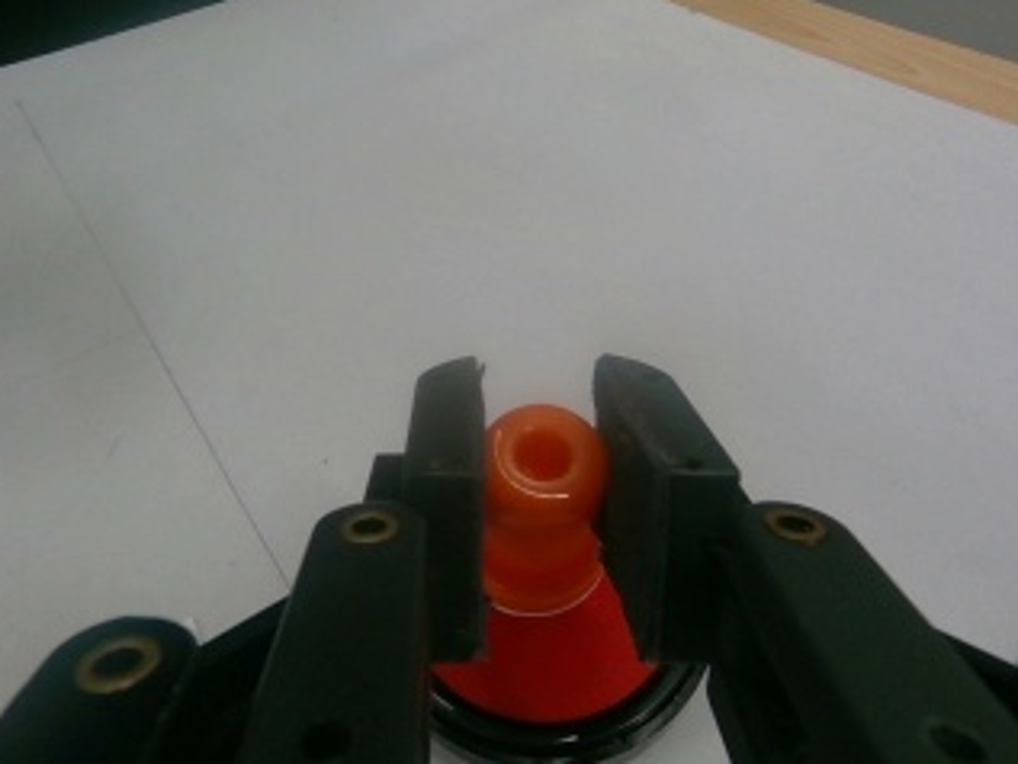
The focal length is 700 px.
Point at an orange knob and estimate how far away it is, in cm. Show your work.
Position in the image: (547, 451)
Edges: (545, 406), (545, 611)
Size in the image = 611 - 406 = 205 px
Physical size ≈ 2.8 cm
Distance = focal length · physical size / size in the image = 700 · 2.8 / 205 = 9.6 cm
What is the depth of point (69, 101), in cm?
32.3
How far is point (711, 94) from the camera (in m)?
0.288
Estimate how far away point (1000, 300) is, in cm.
19.9
